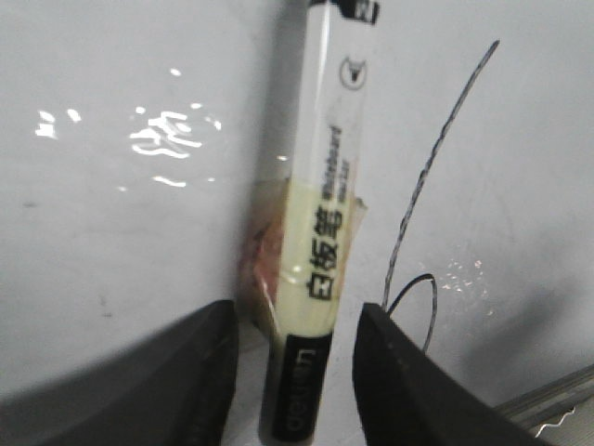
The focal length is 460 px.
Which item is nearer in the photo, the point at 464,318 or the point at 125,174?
the point at 125,174

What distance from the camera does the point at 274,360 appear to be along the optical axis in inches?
4.26

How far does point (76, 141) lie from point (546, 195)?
171mm

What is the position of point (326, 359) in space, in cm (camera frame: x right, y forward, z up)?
(0.7, 10.9, -3.7)

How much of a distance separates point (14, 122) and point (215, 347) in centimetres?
6.1

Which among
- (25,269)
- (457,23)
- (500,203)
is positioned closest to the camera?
(25,269)

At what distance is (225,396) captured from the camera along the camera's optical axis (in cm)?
11.6

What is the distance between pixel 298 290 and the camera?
10.3 centimetres

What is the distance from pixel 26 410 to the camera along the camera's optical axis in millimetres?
100

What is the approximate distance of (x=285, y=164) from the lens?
0.385 feet

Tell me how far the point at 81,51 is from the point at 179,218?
0.040 m

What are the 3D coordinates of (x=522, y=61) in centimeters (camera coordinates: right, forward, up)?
(7.4, 15.1, 4.7)

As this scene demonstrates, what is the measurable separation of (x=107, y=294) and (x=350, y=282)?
7.0 centimetres

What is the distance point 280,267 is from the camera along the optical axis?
106 mm

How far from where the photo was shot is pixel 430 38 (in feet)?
0.418

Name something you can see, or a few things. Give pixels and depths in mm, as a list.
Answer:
- whiteboard marker (321, 242): 101 mm

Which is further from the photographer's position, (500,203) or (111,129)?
(500,203)

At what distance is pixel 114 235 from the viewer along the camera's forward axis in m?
0.100
